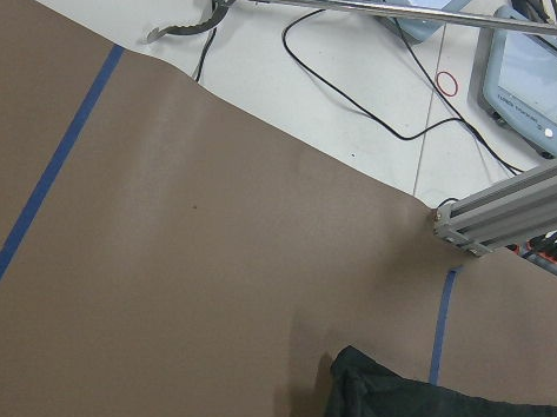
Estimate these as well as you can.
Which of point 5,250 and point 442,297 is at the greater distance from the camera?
Point 442,297
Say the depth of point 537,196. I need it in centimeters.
47.8 centimetres
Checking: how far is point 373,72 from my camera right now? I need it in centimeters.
78.0 centimetres
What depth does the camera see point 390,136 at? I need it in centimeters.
75.7 centimetres
